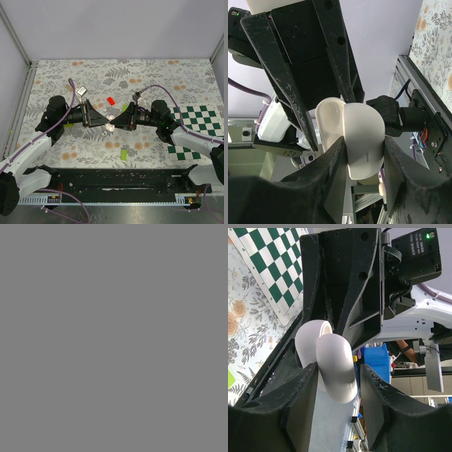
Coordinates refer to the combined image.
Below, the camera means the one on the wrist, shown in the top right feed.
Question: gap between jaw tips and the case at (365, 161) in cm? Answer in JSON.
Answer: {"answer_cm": 2.2}

